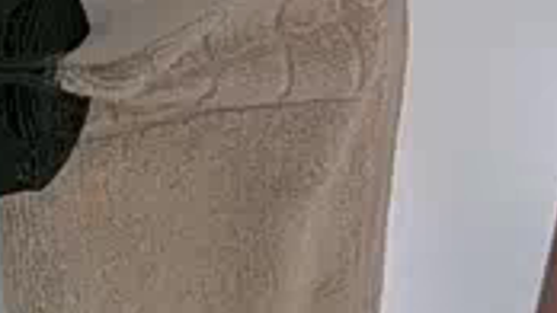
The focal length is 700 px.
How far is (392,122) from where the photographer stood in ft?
1.053

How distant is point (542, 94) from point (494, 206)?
0.230ft

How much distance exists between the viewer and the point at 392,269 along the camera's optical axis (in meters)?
0.366

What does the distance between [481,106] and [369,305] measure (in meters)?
0.117

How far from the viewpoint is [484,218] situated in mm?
398

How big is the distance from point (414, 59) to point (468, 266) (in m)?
0.150

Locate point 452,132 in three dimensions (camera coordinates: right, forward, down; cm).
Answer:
(8.9, 35.1, -1.2)

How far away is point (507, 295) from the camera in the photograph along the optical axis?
0.445 meters

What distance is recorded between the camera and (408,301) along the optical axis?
0.385 meters

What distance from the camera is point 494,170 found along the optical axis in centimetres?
38.6

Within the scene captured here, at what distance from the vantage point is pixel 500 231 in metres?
0.413

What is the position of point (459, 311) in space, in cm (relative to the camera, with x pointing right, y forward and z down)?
(10.8, 41.9, 9.1)

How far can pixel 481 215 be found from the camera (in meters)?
0.394

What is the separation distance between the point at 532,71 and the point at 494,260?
12.1cm
